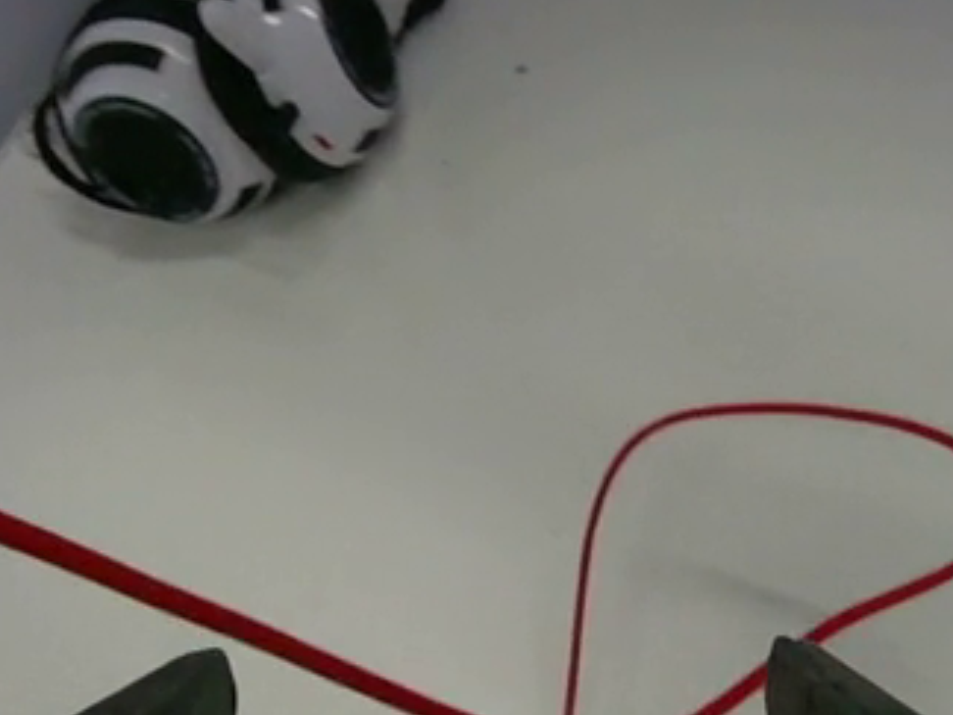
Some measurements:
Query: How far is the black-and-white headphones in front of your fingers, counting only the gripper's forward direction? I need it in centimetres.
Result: ~35.3 cm.
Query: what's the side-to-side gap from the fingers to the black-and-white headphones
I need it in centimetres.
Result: Left by 11.7 cm.
